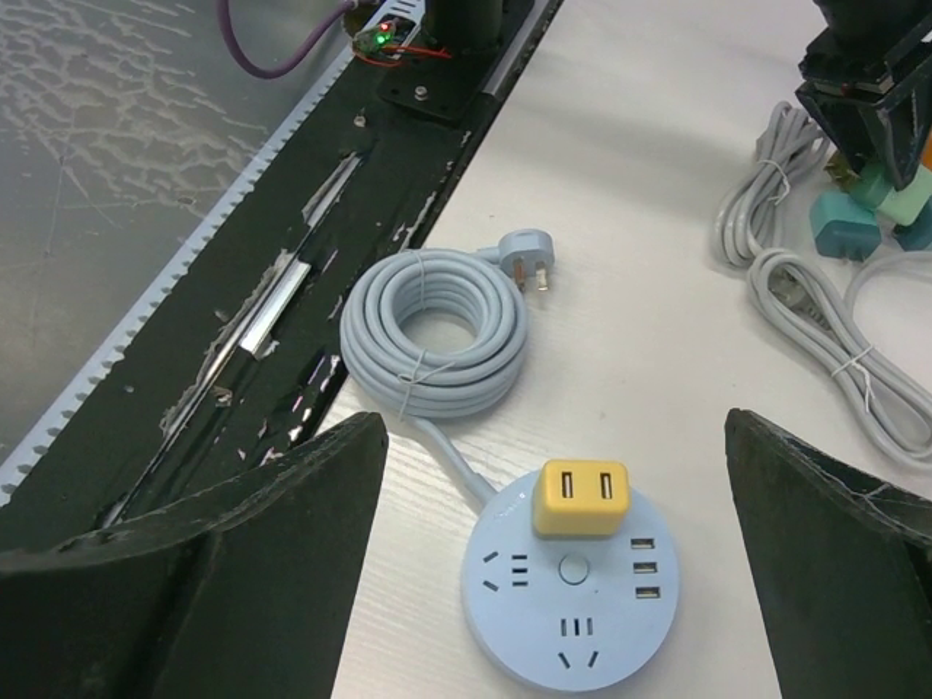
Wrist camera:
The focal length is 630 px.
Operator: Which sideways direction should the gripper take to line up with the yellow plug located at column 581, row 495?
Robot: right
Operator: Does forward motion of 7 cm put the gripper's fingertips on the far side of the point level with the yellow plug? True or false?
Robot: true
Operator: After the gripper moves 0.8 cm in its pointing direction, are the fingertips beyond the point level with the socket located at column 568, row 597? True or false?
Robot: false
